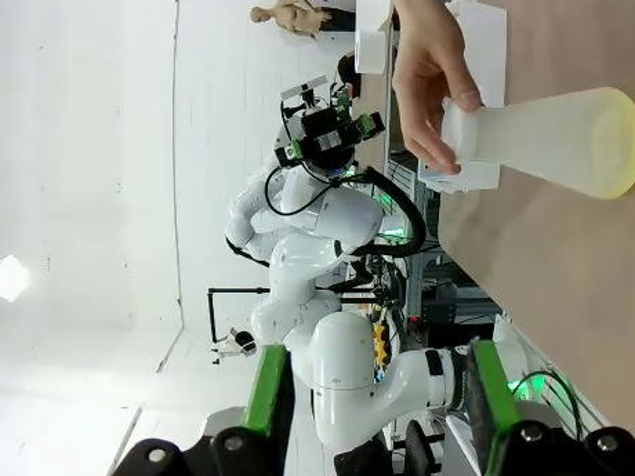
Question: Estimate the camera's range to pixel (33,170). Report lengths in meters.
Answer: 4.50 meters

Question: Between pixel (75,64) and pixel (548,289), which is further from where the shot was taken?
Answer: Pixel (75,64)

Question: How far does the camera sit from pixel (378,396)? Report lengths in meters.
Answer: 0.84 meters

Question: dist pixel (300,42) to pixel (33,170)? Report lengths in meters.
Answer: 2.99 meters

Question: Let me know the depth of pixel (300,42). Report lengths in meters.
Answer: 4.64 meters

